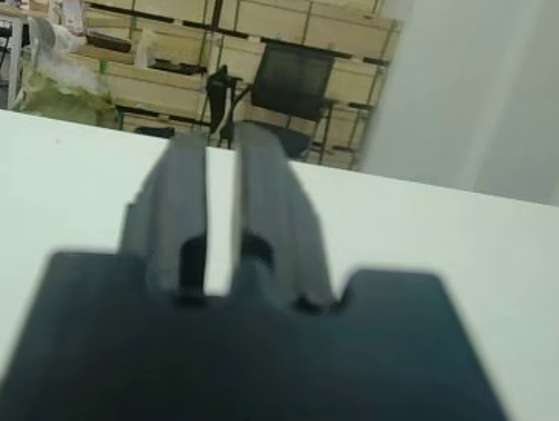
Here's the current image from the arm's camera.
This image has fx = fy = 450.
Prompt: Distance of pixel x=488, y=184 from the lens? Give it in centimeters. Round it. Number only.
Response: 249

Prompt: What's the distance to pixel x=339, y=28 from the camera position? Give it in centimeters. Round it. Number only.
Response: 270

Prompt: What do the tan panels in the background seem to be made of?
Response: Wood, by the look of it

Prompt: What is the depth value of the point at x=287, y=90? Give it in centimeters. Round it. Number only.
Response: 250

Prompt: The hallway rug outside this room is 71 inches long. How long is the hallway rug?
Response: 71 inches

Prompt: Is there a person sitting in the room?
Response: No, nobody can be seen sitting in the room.

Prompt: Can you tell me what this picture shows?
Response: A dark two-fingered gripper reaches over a plain white surface, with a dark mesh-backed chair and light tan wooden-looking shelving or crates in the background.

